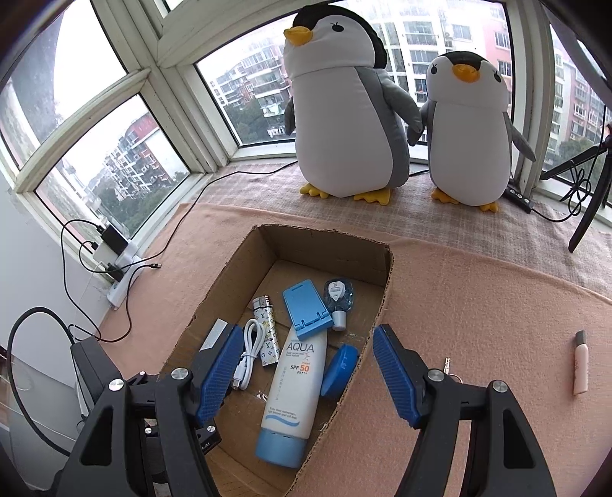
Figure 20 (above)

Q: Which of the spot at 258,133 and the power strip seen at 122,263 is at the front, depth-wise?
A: the power strip seen at 122,263
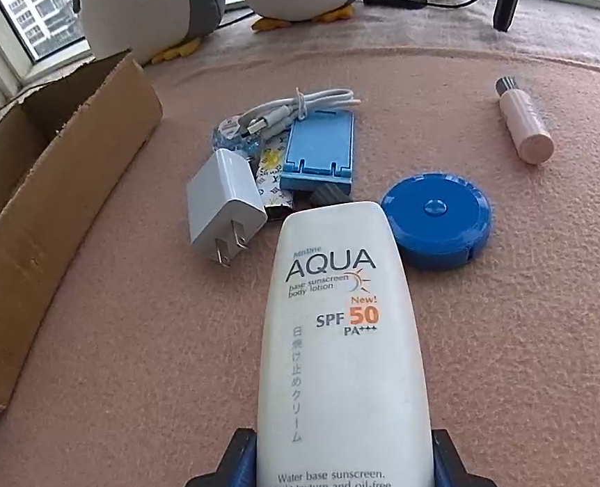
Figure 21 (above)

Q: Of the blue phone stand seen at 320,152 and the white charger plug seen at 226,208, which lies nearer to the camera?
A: the white charger plug
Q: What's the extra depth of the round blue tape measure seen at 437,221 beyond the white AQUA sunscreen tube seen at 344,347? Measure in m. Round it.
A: 0.07 m
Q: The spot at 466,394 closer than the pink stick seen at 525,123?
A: yes
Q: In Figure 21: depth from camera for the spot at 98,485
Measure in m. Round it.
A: 0.15 m
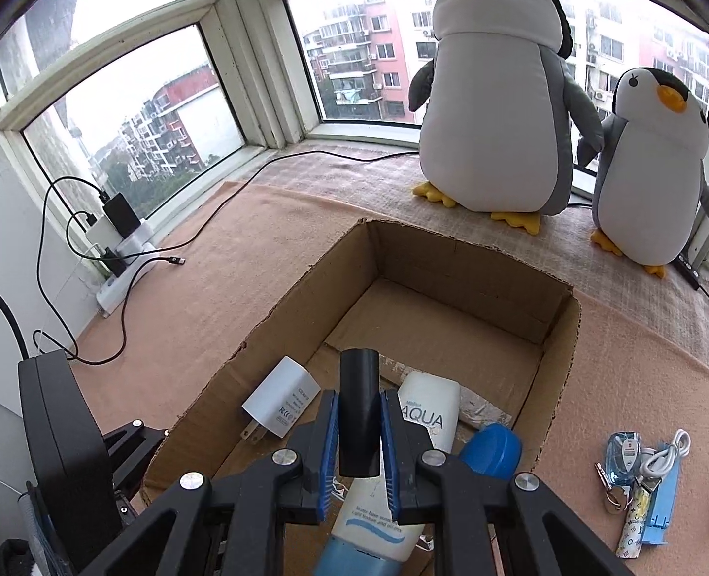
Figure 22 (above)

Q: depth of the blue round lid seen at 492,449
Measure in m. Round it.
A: 0.13 m
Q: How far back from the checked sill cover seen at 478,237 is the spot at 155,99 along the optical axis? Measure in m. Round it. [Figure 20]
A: 0.14 m
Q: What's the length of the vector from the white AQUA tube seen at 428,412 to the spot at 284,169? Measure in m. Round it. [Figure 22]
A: 0.45 m
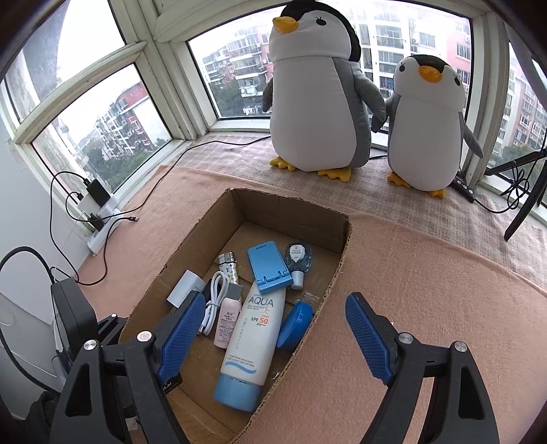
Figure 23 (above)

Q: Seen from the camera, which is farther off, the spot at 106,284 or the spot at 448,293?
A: the spot at 106,284
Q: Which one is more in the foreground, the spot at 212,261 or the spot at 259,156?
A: the spot at 212,261
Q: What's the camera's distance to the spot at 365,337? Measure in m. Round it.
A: 0.08 m
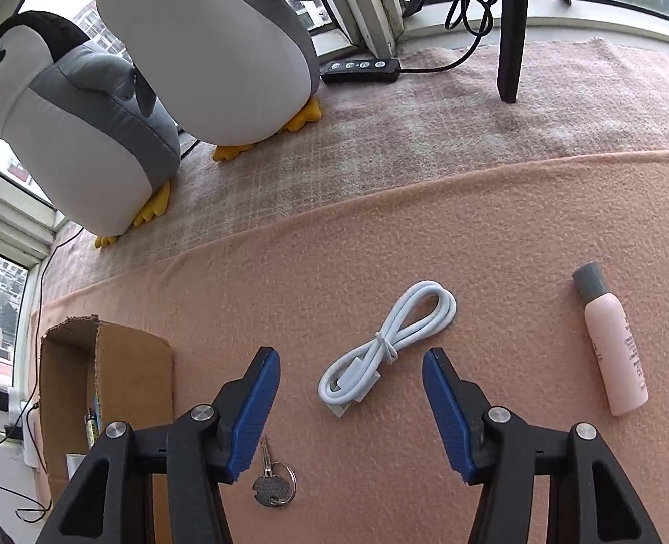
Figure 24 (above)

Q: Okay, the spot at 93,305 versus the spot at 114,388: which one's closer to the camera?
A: the spot at 114,388
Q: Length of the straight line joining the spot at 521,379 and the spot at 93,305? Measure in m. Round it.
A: 0.40 m
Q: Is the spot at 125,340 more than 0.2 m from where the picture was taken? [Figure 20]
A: yes
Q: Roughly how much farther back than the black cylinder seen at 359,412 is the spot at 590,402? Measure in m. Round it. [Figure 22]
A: 0.05 m
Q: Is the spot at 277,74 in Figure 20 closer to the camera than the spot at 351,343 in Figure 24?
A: no
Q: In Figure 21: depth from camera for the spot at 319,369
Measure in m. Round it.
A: 0.10 m
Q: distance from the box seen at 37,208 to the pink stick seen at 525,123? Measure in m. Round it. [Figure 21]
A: 0.27 m
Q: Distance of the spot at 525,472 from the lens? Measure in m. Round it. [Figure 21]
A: 0.12 m
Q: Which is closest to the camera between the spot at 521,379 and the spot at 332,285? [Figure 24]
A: the spot at 521,379
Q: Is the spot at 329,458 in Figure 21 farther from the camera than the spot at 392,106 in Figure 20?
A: no
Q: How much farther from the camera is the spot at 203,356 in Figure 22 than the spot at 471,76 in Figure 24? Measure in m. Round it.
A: 0.07 m
